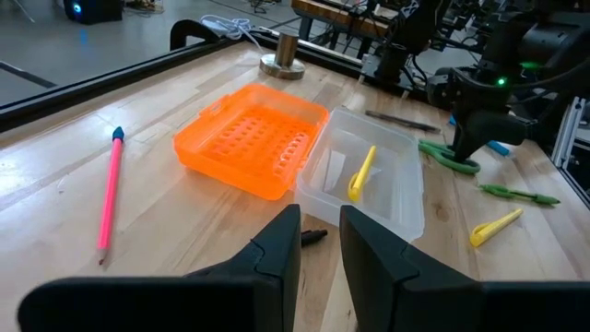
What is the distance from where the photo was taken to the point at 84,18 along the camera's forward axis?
2.804 metres

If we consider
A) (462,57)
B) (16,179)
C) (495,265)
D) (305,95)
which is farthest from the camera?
(462,57)

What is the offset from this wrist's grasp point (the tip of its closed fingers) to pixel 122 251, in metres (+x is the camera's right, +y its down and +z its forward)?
(-0.147, 0.046, 0.122)

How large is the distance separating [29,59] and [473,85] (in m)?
2.760

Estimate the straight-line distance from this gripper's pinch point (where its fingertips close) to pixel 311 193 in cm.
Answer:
17.4

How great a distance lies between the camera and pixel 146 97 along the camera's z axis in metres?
0.420

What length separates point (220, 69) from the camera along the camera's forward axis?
1.850 feet

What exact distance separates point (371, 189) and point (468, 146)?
0.179 metres

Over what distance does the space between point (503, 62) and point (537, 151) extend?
0.341m

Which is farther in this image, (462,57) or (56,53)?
(56,53)

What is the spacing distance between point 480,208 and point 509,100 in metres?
0.152

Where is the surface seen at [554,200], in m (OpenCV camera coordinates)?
(0.391, 0.049, 0.449)

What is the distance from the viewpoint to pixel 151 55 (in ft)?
8.533

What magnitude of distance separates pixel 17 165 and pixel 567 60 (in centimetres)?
55.9

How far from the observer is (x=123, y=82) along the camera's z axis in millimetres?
429

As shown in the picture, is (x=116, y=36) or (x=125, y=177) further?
(x=116, y=36)

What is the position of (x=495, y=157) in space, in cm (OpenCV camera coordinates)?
(36.5, -2.1, 54.5)

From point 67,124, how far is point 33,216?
141mm

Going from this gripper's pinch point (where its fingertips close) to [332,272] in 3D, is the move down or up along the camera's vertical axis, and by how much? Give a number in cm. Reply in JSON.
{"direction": "down", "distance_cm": 7.2}

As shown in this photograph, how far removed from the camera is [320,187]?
1.159ft

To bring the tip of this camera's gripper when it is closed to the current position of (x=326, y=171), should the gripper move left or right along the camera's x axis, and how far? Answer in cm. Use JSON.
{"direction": "right", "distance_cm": 2.7}

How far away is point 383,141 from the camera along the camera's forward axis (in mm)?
451

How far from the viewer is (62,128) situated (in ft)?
1.070

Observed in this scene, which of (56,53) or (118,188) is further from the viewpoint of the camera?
(56,53)

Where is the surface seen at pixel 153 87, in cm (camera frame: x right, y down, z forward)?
(-21.8, -12.3, 45.0)

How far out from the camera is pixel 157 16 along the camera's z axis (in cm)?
350.5

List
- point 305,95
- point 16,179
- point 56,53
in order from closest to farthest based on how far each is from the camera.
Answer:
point 16,179 < point 305,95 < point 56,53
